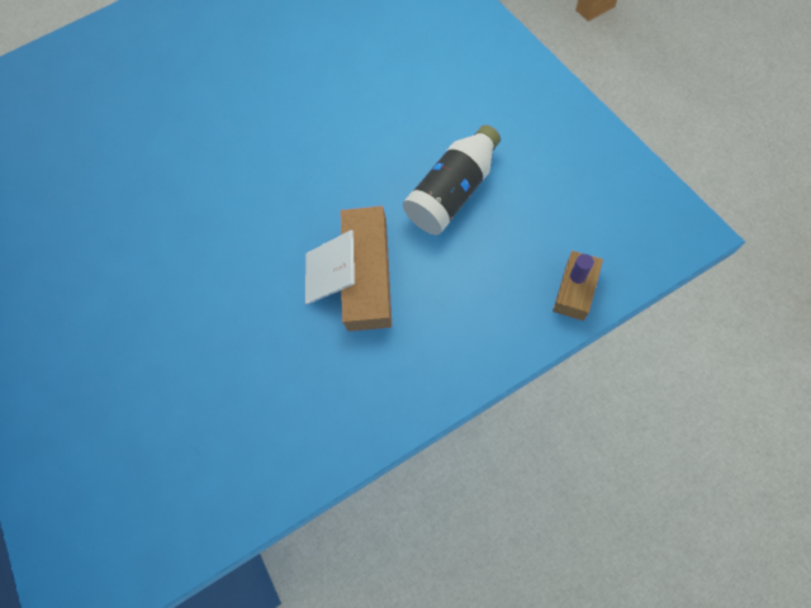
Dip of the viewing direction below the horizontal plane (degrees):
67°
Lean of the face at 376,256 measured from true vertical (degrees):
90°
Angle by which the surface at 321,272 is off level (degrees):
34°
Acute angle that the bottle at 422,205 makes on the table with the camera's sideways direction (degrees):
53°
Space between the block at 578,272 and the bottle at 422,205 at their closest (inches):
5 inches
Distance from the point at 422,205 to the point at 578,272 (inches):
7 inches
